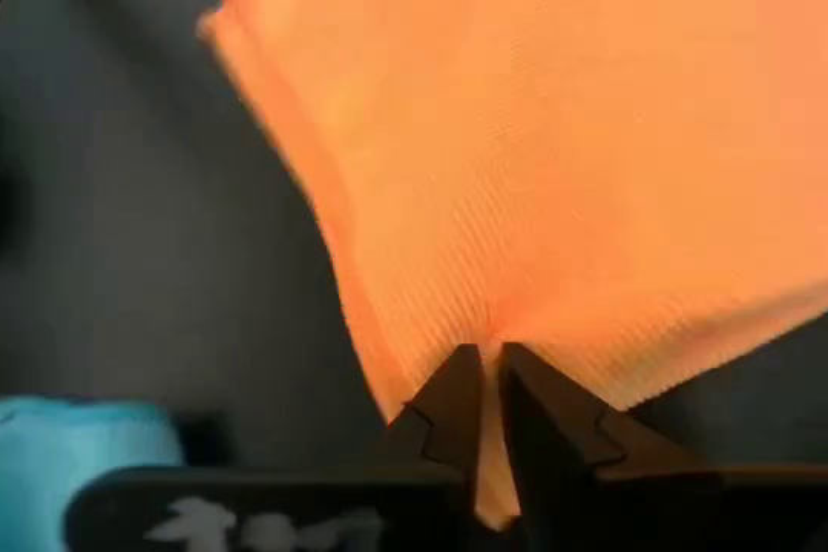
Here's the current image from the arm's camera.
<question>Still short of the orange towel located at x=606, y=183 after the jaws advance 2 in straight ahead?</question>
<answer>No.</answer>
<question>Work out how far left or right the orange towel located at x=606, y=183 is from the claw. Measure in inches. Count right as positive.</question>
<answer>+1.2</answer>
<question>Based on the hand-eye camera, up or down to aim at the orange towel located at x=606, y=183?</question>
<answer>up</answer>
